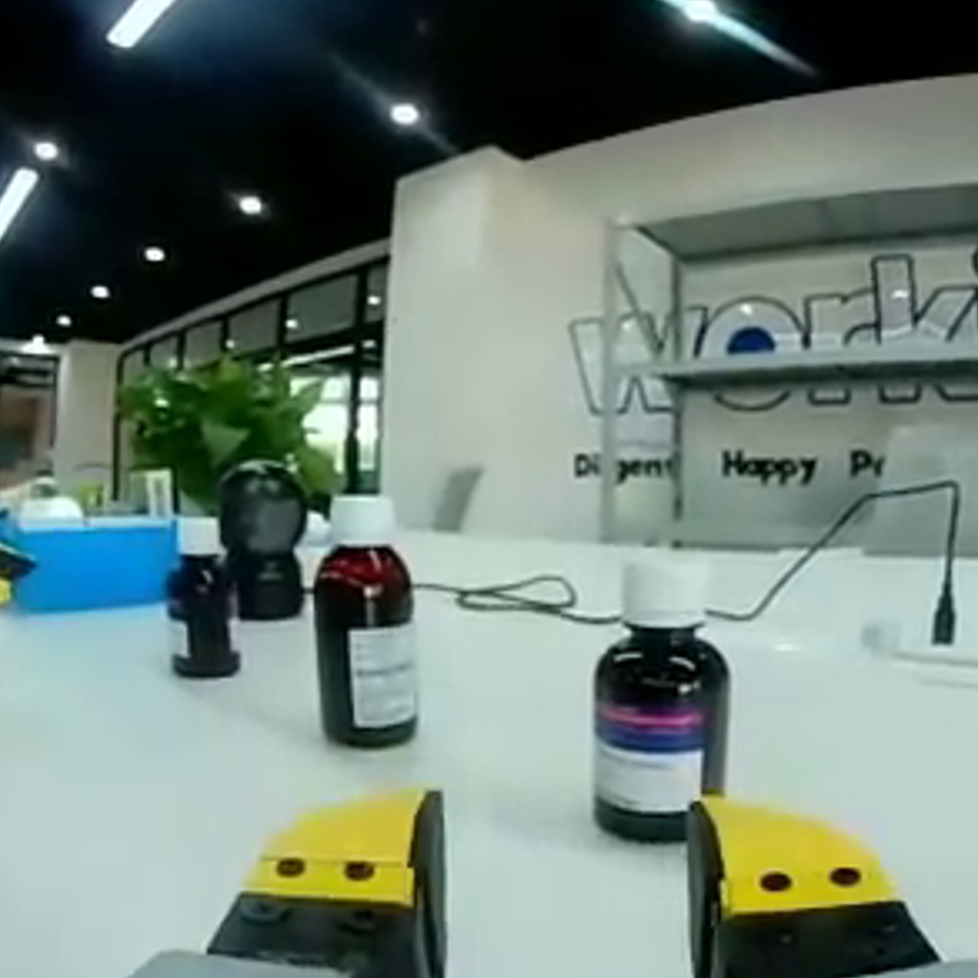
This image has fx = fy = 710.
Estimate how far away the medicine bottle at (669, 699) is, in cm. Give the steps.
Real size: about 4.5 cm
Opposite edges: (592, 699), (729, 699)
Apparent size = 729 - 592 = 137 px
Depth = focal length * real size / apparent size = 710 * 4.5 / 137 = 23.3 cm
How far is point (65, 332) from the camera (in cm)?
543.6
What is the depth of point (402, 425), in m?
3.423
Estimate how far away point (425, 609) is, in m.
0.668
